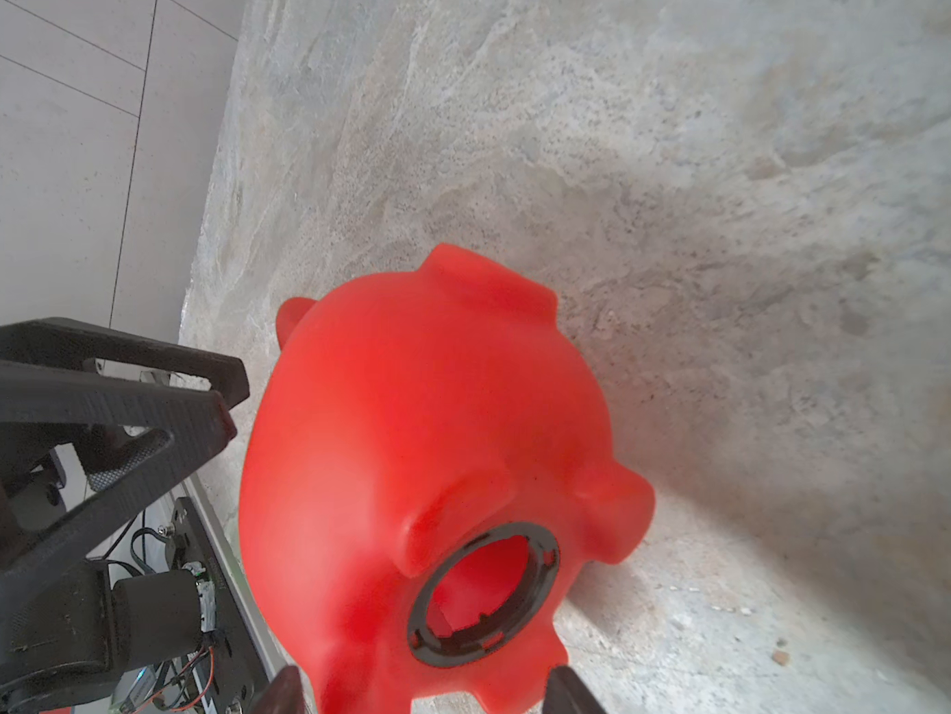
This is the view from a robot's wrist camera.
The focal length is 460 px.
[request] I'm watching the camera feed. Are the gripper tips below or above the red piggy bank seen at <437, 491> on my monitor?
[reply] below
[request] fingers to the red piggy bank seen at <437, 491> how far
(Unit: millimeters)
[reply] 43 millimetres
